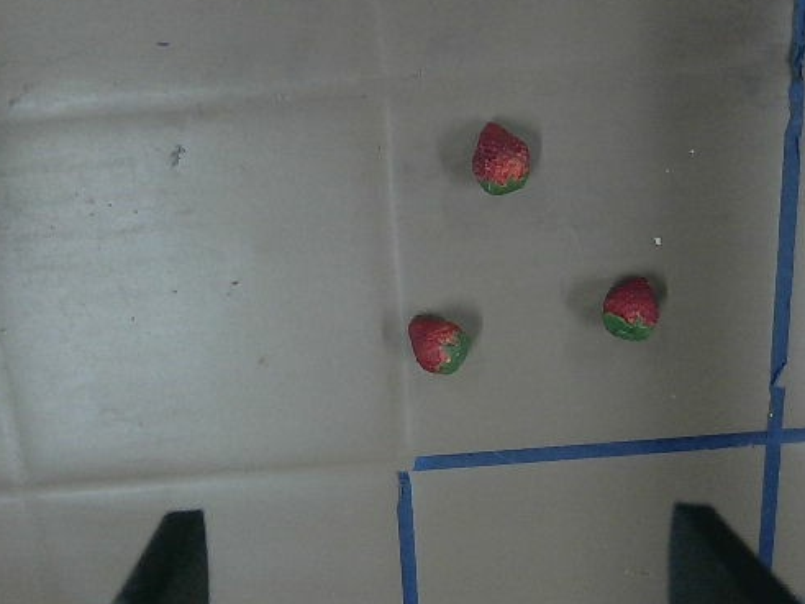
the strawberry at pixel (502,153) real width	31 mm
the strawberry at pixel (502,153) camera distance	409 mm
